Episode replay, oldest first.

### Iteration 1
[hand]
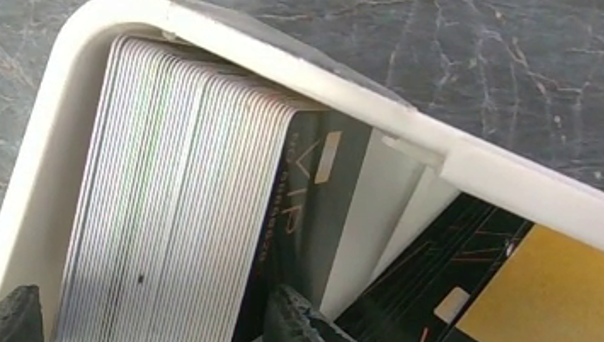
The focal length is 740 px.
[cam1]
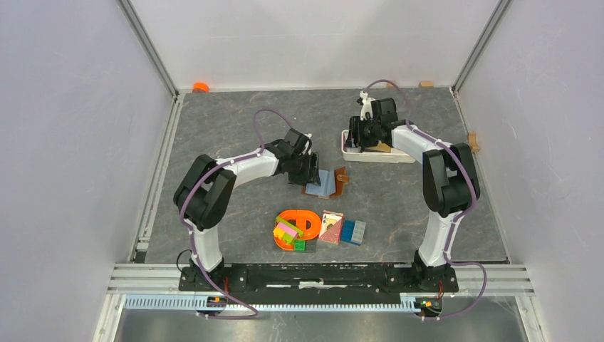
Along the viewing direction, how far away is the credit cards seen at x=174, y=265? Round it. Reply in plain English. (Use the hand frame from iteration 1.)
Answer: Close to 13 centimeters.
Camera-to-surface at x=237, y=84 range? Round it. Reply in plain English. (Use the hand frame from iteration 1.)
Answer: It's roughly 13 centimeters from the lens.

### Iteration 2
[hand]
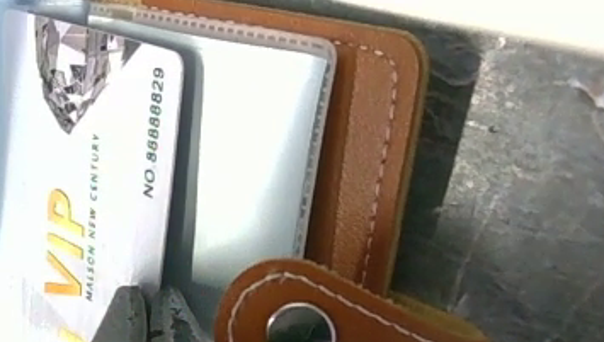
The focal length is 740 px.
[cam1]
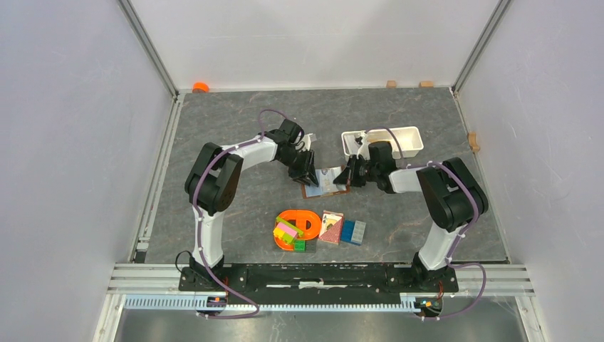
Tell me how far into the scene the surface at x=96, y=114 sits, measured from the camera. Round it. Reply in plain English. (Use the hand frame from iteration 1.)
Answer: It's about 14 centimeters away.
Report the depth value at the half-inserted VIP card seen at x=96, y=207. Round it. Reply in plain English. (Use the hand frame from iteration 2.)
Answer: Estimated at 15 centimeters.
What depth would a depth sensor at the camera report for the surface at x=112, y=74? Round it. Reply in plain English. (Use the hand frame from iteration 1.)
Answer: It's roughly 13 centimeters from the lens.
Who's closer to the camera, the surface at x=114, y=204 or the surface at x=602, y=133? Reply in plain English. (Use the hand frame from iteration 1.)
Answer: The surface at x=114, y=204 is nearer the lens.
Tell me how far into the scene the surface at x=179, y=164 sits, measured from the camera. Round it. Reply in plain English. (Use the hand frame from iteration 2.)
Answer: Estimated at 14 centimeters.
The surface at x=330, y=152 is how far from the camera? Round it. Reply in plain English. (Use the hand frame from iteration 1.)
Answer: About 14 centimeters from the camera.
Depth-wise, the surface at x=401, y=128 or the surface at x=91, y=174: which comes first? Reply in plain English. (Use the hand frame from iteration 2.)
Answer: It looks like the surface at x=401, y=128 is nearer.
